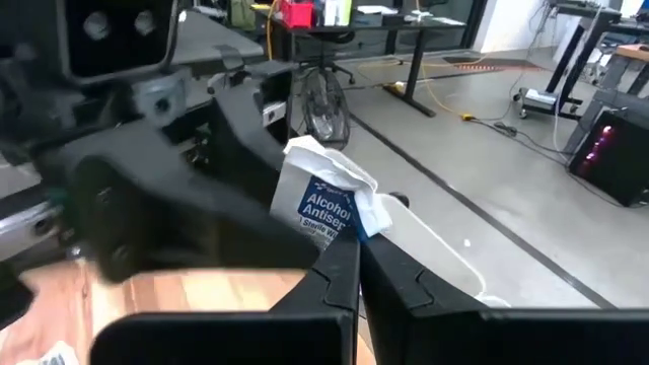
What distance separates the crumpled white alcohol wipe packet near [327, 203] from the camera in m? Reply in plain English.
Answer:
The camera is 0.11m from the crumpled white alcohol wipe packet near [327, 203].
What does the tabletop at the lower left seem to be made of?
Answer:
It seems to be made of wood, or something with a wood-grain finish.
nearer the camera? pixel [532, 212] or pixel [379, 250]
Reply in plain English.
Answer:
That's pixel [379, 250].
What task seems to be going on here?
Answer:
Handling or opening a small packet
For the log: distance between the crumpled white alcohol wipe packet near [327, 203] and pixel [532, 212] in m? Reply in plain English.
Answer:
Around 2.30m, point to point.
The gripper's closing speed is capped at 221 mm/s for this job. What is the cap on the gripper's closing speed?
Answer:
The closing speed is capped at 221 mm/s.
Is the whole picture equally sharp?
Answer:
No, the dark machinery on the left looks blurry, while the printing near the middle is clearer.
